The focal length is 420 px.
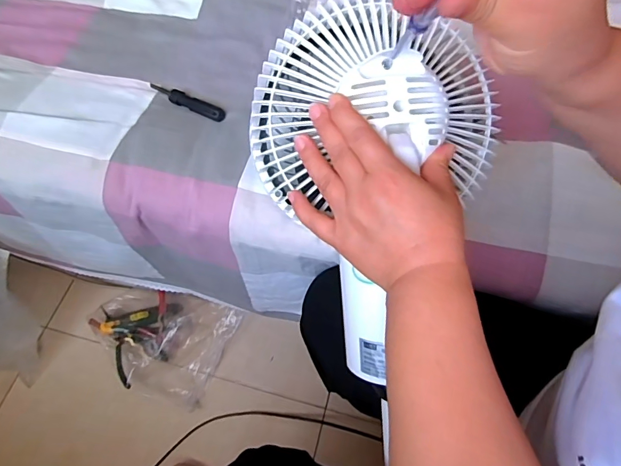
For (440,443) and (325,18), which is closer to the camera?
(440,443)

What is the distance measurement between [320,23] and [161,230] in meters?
0.300

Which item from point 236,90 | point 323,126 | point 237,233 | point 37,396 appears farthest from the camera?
point 37,396

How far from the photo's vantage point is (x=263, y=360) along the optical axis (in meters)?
0.787

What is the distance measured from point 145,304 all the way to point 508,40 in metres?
0.770

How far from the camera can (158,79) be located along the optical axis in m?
0.578

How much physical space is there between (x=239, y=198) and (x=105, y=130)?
20.4cm

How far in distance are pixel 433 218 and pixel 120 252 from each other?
47.6cm

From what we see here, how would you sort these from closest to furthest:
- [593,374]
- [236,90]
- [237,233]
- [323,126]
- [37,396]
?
1. [593,374]
2. [323,126]
3. [237,233]
4. [236,90]
5. [37,396]

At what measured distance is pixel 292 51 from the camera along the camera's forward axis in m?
0.343

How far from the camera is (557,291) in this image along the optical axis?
0.412 m

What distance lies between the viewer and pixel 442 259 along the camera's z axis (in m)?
0.268

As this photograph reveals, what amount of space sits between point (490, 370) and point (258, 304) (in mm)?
443

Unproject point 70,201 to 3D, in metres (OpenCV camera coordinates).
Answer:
(-0.296, -0.038, 0.513)

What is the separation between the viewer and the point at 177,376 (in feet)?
2.496

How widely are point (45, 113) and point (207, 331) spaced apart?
45.3 cm

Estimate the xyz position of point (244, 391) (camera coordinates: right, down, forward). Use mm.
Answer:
(-120, 288, 762)

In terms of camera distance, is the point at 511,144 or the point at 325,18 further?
the point at 511,144

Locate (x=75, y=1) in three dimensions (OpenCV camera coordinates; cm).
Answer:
(-38.0, -37.3, 67.3)

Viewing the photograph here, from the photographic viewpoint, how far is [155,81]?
1.892ft

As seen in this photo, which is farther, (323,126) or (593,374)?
(323,126)

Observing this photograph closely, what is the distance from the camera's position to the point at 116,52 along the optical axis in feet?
2.010

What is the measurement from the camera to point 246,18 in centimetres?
61.9
